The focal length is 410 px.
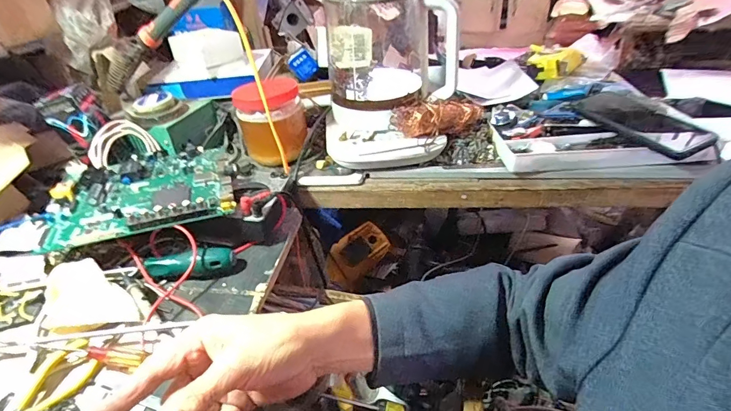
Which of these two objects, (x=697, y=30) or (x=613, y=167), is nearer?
(x=613, y=167)

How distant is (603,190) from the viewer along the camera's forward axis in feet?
1.682

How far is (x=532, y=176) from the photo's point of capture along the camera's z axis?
53.1cm

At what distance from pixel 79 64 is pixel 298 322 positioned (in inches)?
22.83

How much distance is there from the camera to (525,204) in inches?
21.07

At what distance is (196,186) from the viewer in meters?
0.499

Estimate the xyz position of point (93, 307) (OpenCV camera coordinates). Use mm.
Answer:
(-262, 98, 393)

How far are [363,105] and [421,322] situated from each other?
336mm

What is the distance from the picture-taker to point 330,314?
1.124 feet

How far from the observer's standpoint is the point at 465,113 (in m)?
0.570

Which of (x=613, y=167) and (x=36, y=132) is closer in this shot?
(x=613, y=167)

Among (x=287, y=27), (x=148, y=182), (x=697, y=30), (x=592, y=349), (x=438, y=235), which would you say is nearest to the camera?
(x=592, y=349)

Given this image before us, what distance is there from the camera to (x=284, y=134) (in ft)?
1.981

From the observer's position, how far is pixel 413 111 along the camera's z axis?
0.555m

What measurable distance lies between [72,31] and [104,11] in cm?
9.4

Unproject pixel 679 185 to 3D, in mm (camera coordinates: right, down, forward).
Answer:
(387, -24, 505)

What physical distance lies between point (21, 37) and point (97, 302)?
1.362 feet

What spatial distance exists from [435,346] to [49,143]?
2.034ft

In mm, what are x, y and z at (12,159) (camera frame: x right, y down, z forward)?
(-440, -58, 510)

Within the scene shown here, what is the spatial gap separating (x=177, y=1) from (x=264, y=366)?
1.403 feet

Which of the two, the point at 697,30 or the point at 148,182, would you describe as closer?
the point at 148,182

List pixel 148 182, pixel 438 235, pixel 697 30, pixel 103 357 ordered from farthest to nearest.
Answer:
pixel 697 30
pixel 438 235
pixel 148 182
pixel 103 357

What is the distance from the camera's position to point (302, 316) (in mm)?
335
